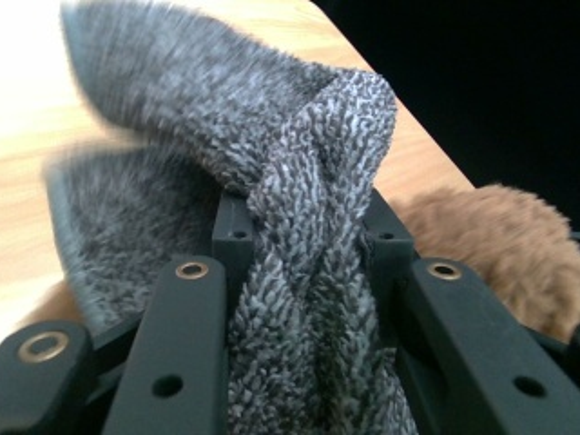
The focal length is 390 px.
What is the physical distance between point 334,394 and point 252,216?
0.139ft

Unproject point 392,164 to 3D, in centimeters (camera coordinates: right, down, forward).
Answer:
(11.9, -6.2, 46.4)

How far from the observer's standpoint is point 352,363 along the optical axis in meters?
0.080

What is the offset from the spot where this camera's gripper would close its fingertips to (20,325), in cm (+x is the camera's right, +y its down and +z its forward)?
(-13.0, 5.7, 7.6)

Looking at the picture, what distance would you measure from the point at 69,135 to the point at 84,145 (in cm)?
1.2

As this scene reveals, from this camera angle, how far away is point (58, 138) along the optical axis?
25.0cm

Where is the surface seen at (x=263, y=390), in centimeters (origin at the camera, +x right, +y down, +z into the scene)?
(-0.5, 3.5, 8.0)

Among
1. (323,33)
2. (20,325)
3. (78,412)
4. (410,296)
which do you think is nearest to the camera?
(78,412)

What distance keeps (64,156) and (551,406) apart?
0.271 m

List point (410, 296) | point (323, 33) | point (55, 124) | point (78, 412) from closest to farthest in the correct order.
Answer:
point (78, 412), point (410, 296), point (55, 124), point (323, 33)

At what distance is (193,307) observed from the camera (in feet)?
0.214

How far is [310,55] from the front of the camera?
0.505m

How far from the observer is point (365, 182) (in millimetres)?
90

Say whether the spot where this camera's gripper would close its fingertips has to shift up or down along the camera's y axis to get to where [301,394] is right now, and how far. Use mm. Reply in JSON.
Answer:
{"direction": "down", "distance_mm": 42}

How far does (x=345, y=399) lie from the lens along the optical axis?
0.081 meters

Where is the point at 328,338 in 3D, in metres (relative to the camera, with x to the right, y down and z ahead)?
(0.008, 0.025, 0.083)

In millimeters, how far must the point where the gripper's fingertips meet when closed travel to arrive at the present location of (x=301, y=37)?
473

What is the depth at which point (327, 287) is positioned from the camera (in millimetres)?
84

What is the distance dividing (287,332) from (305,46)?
49.5 cm

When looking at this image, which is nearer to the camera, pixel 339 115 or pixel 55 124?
pixel 339 115

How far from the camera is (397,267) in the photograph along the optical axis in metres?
0.083

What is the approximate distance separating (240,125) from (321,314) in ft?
0.168

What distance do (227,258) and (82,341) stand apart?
0.032 metres

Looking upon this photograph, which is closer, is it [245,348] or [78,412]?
[78,412]

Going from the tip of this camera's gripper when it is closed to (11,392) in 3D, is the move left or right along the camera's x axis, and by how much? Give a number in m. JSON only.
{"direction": "left", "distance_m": 0.036}

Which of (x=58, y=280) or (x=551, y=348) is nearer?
(x=551, y=348)

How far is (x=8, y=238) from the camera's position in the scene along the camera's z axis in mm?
202
